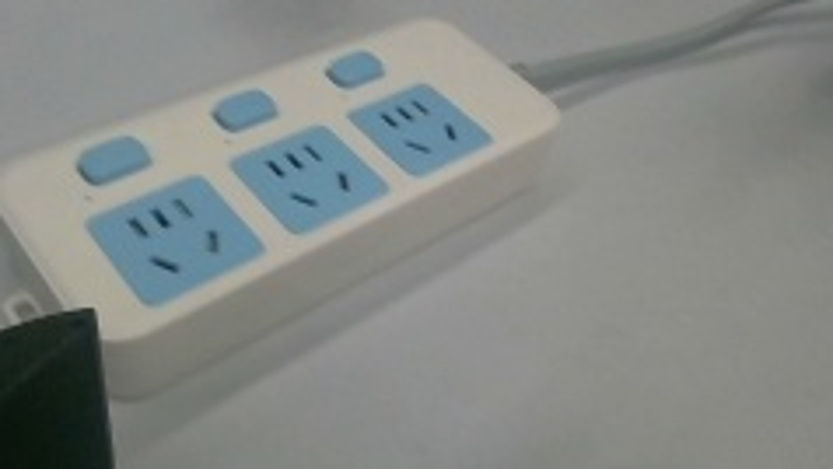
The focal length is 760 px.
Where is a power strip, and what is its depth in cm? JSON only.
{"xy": [218, 208], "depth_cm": 20.3}
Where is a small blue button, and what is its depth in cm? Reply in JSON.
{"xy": [113, 159], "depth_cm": 20.9}
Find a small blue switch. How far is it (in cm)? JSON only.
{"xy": [358, 68], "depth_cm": 25.0}
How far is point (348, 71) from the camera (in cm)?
24.7
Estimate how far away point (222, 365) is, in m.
0.207
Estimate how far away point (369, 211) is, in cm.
21.1
